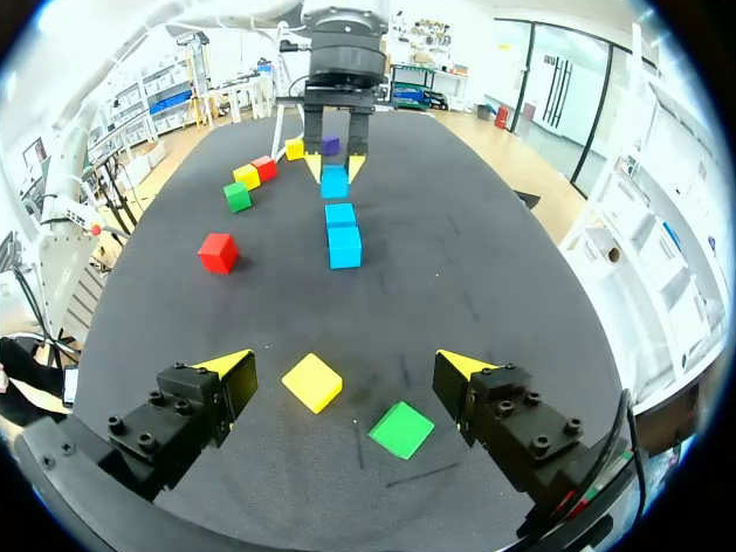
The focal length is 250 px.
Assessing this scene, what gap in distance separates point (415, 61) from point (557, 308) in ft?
15.015

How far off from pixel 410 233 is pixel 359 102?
0.162 metres

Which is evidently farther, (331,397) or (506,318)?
(506,318)

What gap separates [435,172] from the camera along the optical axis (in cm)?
38.8

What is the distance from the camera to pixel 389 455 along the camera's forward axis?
5.71 inches

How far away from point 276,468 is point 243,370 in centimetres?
10.9

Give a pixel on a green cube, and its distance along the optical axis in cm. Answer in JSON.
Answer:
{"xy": [399, 428], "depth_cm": 13.4}

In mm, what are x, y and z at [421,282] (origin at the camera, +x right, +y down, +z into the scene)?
(54, 7, 244)

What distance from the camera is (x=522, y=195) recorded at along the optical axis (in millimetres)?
750

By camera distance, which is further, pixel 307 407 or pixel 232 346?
pixel 232 346

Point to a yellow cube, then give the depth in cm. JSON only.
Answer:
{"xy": [315, 384], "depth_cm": 14.9}

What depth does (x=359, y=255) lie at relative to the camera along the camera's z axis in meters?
0.239

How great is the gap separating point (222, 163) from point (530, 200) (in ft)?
3.316

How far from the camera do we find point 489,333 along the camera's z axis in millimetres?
211

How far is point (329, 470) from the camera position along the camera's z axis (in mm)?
135

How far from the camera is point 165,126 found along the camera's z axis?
261.2 cm

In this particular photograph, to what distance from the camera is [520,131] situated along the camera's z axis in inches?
126.17

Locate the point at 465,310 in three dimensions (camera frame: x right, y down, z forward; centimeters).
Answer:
(9.4, 3.4, 22.6)

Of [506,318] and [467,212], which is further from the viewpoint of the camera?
[467,212]
